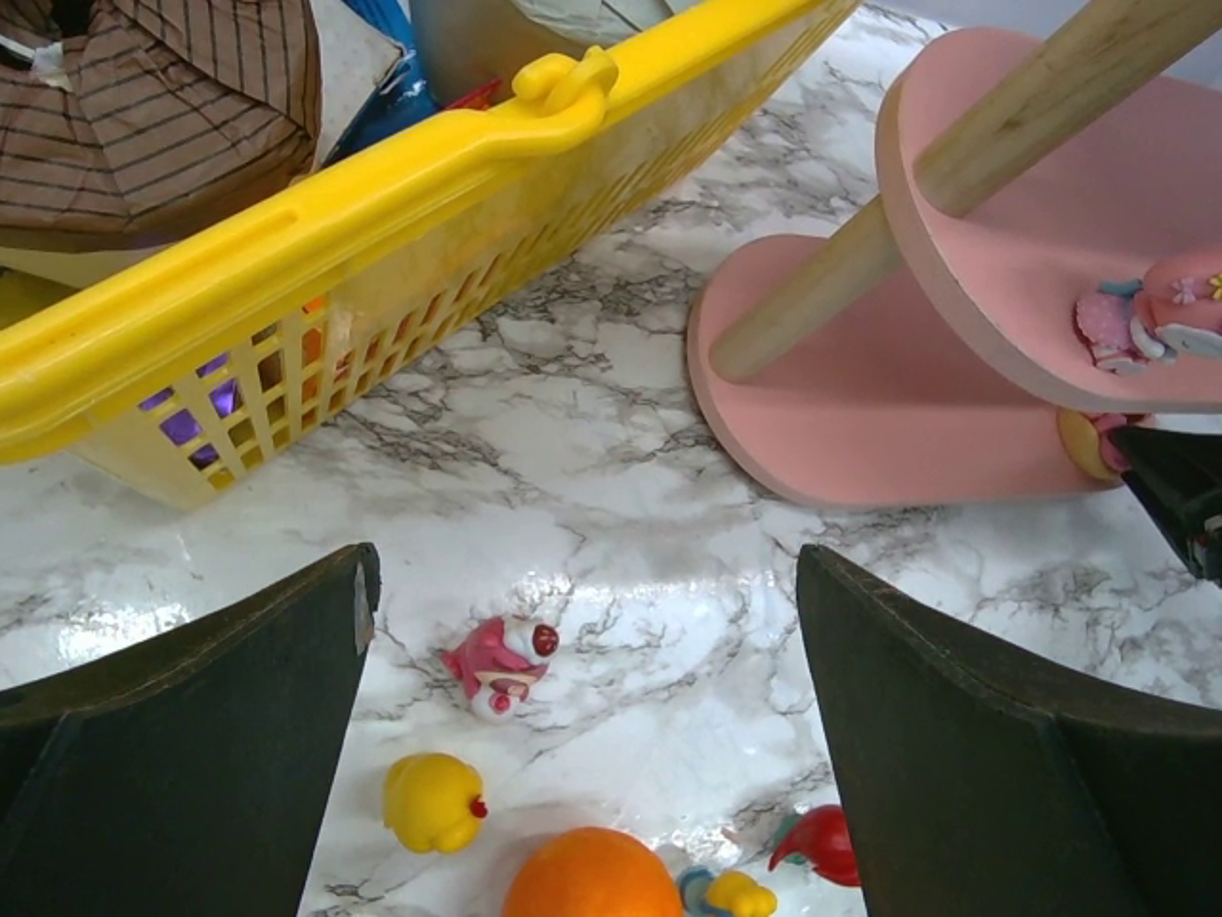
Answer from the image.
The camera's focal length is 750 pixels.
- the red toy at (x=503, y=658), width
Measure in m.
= 0.035
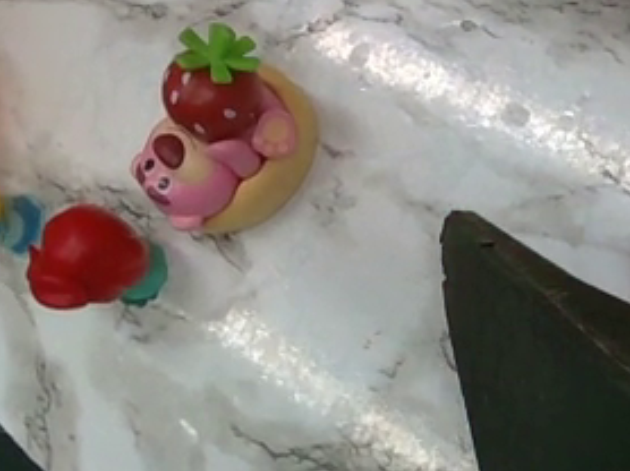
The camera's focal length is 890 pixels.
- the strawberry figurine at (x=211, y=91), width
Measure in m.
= 0.030
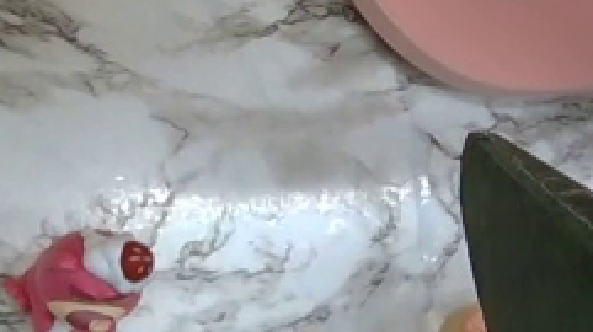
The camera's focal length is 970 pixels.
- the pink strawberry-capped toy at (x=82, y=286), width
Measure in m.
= 0.036
